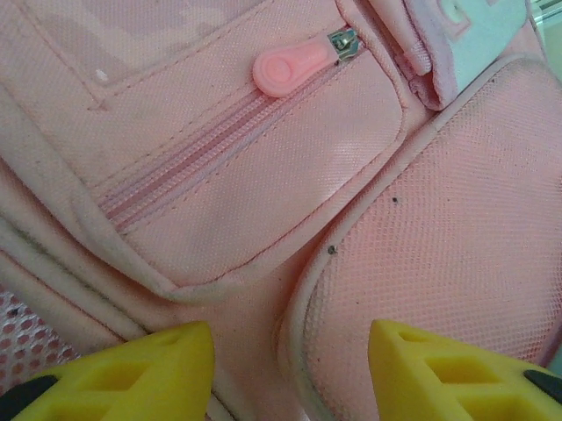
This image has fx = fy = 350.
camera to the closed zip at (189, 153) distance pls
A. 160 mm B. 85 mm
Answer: B
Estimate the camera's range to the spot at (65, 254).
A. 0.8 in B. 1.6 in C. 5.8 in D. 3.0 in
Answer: D
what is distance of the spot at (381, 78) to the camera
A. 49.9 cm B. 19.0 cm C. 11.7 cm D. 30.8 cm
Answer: C
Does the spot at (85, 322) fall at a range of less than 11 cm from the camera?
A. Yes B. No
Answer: A
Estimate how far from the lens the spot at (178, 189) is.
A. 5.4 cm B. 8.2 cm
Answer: B
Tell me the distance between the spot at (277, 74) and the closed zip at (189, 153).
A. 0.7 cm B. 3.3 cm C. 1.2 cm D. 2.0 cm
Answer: B
